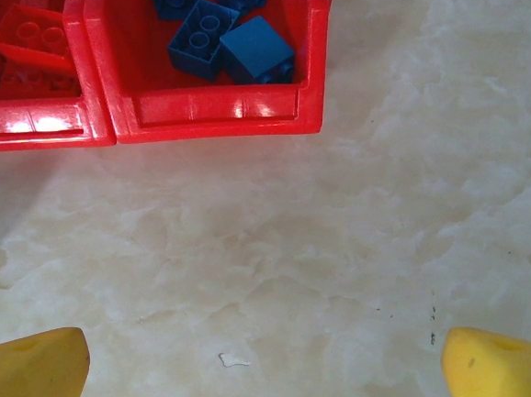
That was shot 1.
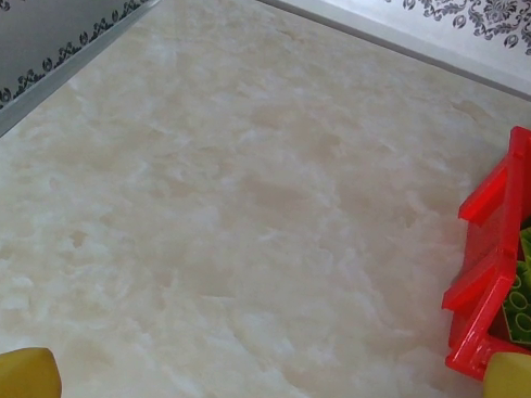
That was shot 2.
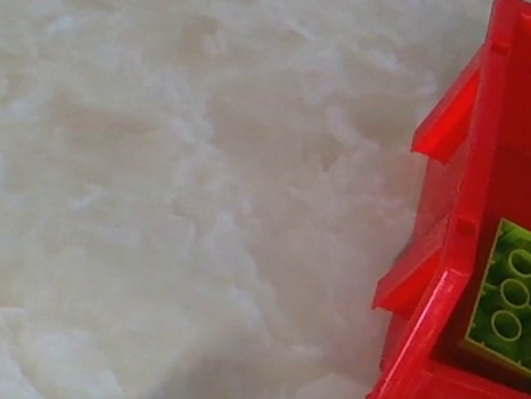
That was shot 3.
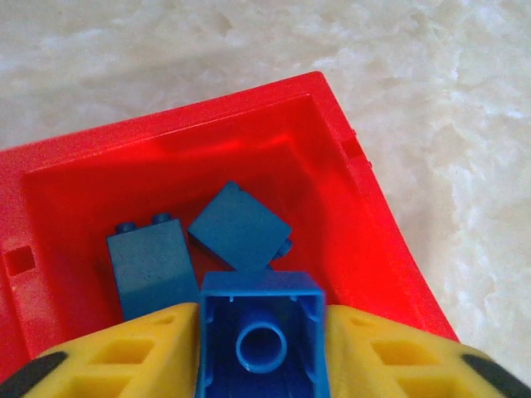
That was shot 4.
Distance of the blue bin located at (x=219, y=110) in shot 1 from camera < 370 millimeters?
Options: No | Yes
Yes
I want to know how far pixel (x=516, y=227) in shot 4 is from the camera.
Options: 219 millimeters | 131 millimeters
219 millimeters
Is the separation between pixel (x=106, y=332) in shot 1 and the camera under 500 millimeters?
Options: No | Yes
Yes
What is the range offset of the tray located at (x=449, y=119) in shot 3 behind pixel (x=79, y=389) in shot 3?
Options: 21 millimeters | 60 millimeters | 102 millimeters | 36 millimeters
60 millimeters
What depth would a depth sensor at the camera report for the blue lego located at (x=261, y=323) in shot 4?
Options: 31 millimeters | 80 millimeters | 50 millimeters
80 millimeters
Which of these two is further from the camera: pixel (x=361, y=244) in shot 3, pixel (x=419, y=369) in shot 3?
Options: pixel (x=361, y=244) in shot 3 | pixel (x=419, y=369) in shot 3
pixel (x=361, y=244) in shot 3
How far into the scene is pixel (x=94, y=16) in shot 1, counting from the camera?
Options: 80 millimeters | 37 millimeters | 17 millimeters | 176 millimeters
176 millimeters
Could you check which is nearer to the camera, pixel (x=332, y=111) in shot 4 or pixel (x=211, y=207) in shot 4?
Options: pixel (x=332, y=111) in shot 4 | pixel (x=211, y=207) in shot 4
pixel (x=332, y=111) in shot 4
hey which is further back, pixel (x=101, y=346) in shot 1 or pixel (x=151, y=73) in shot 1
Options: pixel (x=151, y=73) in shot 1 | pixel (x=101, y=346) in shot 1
pixel (x=151, y=73) in shot 1
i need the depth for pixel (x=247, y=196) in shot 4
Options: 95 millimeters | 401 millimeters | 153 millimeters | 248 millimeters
153 millimeters
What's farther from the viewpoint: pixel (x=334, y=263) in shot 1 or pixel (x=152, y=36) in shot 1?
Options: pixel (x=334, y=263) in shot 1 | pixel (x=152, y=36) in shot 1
pixel (x=152, y=36) in shot 1
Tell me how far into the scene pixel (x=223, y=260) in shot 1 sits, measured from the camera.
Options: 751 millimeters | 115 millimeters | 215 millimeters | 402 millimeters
215 millimeters
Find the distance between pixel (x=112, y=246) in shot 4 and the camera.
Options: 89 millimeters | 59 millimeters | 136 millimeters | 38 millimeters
136 millimeters
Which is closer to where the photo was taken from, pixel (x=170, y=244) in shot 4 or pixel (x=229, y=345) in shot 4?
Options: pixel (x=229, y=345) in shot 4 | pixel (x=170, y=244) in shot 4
pixel (x=229, y=345) in shot 4
